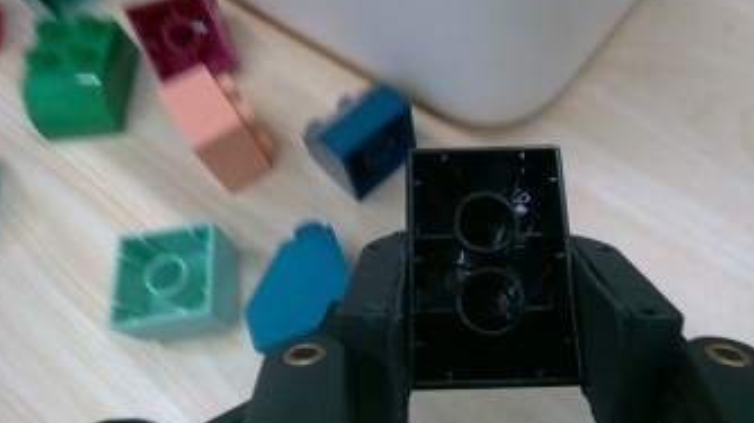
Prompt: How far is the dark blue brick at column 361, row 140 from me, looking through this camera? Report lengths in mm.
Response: ~160 mm.

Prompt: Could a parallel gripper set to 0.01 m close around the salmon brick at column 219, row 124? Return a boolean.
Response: False

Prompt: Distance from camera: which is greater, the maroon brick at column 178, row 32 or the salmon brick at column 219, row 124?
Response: The maroon brick.

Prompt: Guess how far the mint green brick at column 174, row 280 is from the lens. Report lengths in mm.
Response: ~162 mm.

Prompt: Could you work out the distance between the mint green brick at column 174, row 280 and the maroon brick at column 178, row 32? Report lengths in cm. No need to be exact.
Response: ~11 cm.

